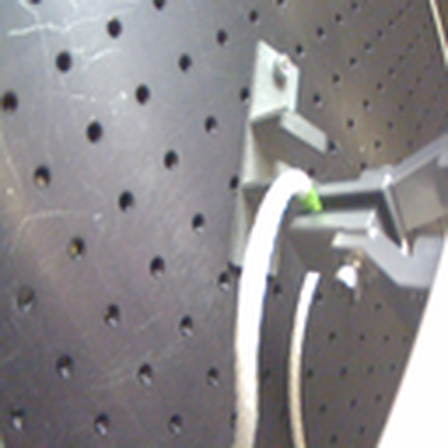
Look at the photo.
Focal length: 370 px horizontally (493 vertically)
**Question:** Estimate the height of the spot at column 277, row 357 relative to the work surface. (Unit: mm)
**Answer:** around 0mm

